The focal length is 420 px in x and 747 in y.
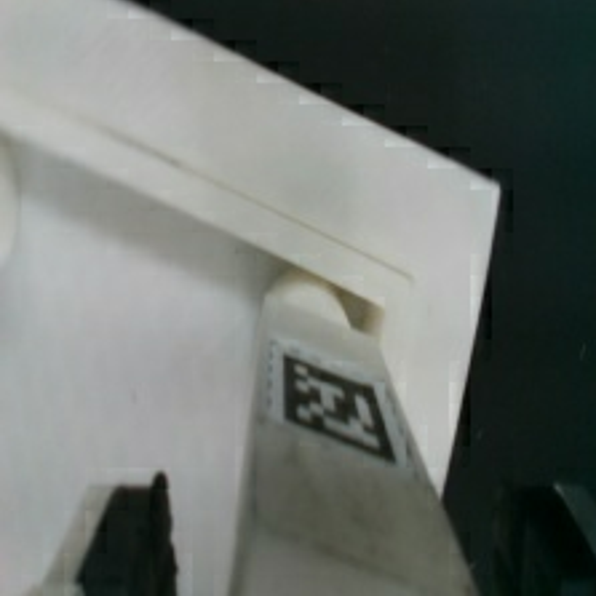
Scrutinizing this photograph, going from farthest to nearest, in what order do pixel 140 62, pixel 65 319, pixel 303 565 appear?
pixel 65 319 → pixel 140 62 → pixel 303 565

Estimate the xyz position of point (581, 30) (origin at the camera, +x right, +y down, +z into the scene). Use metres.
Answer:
(0.097, -0.051, 0.143)

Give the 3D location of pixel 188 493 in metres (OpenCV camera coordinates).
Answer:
(-0.040, 0.040, 0.155)

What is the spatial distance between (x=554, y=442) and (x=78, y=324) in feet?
0.57

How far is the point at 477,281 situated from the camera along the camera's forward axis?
0.401 ft

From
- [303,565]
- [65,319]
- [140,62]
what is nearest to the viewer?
[303,565]

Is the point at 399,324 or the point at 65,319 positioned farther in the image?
the point at 65,319

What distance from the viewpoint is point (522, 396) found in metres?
0.15

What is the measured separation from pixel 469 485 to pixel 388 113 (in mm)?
83

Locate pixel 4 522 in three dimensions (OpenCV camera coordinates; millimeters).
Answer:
(-106, 46, 154)

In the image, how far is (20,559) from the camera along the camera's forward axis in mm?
156

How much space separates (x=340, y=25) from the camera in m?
0.14

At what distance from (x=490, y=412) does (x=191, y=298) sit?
0.365 feet

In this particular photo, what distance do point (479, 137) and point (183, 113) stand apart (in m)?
0.10

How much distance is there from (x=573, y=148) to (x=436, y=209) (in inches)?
2.52

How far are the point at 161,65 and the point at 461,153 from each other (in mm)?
99

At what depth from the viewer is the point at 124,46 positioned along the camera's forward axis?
116mm

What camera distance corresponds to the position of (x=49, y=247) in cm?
14.6

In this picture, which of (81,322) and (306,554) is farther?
(81,322)

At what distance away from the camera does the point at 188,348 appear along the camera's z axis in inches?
5.89

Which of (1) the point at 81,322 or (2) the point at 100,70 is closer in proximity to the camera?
(2) the point at 100,70

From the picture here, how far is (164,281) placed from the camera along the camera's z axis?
14.7cm

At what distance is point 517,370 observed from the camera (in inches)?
6.06
